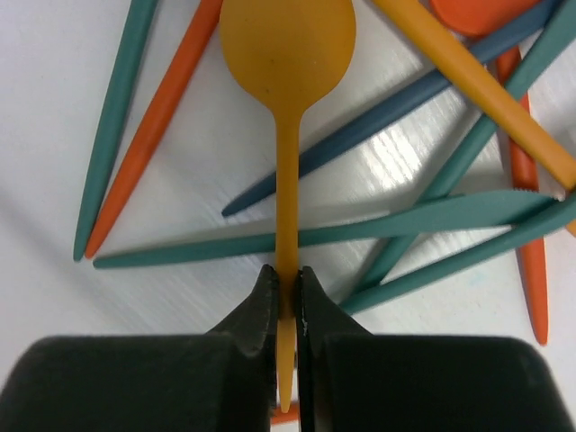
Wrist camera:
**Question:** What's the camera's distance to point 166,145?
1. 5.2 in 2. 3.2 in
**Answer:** 1

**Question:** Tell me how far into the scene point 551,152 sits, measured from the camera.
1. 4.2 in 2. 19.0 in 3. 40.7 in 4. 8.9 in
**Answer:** 1

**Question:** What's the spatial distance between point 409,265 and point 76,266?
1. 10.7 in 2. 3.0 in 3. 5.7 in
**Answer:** 3

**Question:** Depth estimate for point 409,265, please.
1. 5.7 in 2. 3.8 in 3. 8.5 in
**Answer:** 1

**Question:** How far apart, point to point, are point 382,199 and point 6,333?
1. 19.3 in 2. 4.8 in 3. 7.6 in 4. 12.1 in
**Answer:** 3

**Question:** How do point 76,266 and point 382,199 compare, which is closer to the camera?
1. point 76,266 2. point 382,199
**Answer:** 2

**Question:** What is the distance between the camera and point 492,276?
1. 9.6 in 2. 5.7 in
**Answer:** 2

